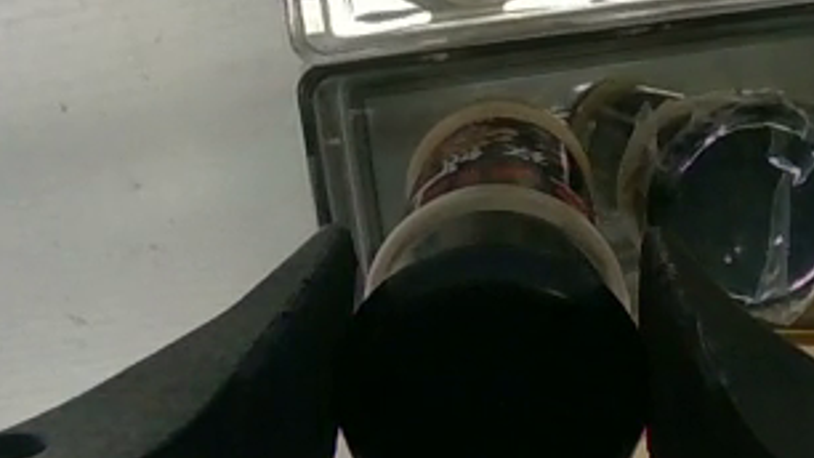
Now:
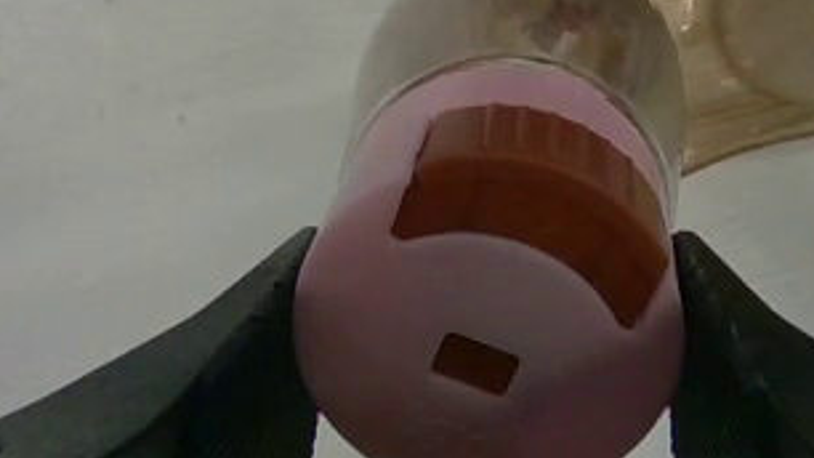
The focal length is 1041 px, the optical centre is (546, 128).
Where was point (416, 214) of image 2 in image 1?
moved
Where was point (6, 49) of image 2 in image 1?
out of view
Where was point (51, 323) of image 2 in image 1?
out of view
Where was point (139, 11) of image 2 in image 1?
out of view
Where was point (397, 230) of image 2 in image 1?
moved
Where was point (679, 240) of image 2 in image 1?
on the gripper
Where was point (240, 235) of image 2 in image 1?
out of view
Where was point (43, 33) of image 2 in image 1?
out of view
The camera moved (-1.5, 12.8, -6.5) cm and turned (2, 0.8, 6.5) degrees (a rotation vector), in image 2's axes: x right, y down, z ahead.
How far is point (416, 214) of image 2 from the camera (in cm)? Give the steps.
Match in image 1: it moved, so can't triangulate
Depth by eye ≈ 11.7 cm
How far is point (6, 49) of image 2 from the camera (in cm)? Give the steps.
Match in image 1: out of view, so can't triangulate
Depth by eye ≈ 33.7 cm
